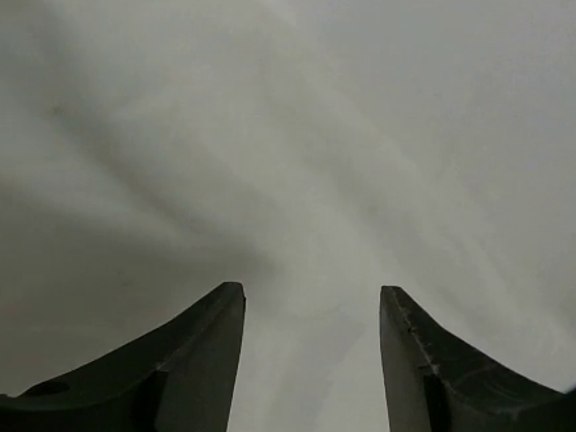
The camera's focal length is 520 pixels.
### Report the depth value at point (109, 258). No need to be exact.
approximately 17 centimetres

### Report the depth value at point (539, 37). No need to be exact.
approximately 24 centimetres

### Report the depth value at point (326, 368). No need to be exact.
approximately 24 centimetres

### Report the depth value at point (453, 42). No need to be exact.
approximately 21 centimetres

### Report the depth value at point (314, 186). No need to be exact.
approximately 20 centimetres

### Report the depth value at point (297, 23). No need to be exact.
approximately 18 centimetres

